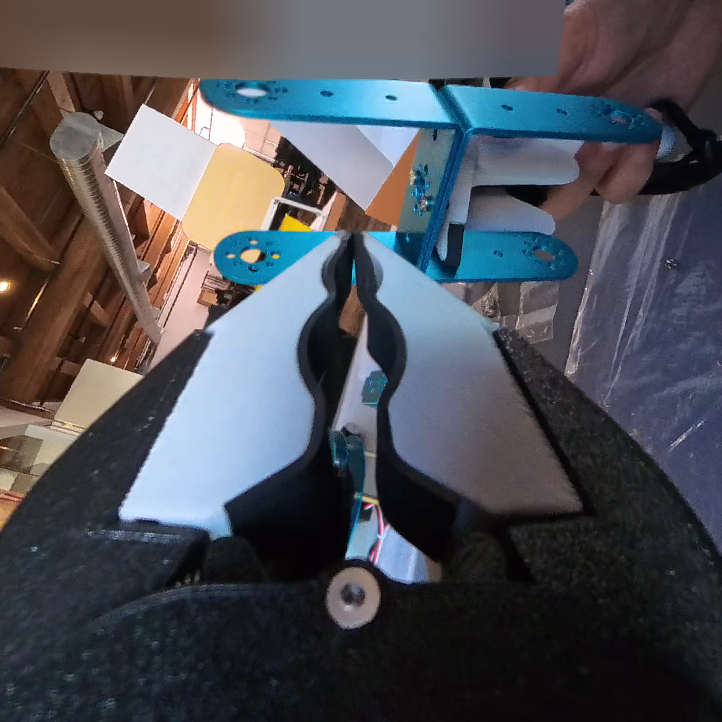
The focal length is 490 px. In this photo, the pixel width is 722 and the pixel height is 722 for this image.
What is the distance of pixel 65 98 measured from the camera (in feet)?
14.275

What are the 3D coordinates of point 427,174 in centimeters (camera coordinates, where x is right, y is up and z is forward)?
(2.0, 5.7, 13.9)

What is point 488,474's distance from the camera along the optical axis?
0.237 feet

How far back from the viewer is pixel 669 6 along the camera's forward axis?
0.197m

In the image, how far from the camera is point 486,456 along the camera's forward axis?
7.4 cm

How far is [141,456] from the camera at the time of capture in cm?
7.4

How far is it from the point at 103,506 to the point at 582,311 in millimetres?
307

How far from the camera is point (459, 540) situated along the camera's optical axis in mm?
73

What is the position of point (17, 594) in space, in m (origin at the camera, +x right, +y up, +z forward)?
(-0.039, -0.025, 0.060)

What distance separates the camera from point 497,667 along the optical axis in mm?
52

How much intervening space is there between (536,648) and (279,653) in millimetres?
25

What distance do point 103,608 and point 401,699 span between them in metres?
0.034

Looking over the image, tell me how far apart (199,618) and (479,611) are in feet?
0.095

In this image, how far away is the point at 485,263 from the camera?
17.2cm

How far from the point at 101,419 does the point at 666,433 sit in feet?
0.807

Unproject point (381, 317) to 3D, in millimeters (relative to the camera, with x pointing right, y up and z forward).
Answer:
(5, 10, 104)

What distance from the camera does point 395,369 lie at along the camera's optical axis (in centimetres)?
9.5
